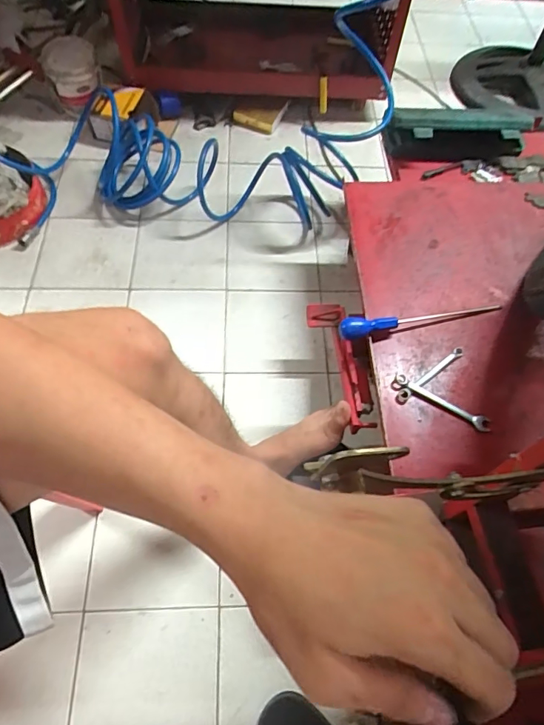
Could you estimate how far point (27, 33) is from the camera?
51.48 inches

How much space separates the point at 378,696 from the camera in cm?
19.0

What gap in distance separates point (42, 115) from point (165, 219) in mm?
468

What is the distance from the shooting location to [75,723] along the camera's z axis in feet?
2.059

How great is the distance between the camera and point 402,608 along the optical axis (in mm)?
185

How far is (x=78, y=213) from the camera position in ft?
3.505

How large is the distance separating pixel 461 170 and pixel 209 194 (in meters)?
0.535

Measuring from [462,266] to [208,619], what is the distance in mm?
685

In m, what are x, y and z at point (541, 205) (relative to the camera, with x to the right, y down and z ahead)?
(0.477, -0.277, 0.836)

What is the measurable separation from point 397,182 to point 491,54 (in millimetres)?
609

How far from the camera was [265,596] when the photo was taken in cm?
21.0

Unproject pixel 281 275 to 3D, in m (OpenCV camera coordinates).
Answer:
(0.021, -0.185, 1.005)

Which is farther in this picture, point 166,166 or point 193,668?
point 166,166

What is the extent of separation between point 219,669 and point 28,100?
1.327m

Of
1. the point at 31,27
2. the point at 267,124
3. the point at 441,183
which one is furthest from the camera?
the point at 31,27

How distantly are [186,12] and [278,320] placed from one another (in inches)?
34.99

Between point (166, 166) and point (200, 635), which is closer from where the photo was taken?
point (200, 635)

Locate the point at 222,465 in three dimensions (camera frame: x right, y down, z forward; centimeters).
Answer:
(-2.5, 5.1, 23.5)

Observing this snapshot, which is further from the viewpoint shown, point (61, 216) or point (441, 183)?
point (61, 216)

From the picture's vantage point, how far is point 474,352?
2.343 ft

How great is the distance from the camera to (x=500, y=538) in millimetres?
477

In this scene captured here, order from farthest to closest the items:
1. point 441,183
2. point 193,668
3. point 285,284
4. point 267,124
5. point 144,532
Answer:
point 267,124 > point 285,284 > point 441,183 > point 144,532 > point 193,668

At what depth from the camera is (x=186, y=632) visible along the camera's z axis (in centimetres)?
68.9
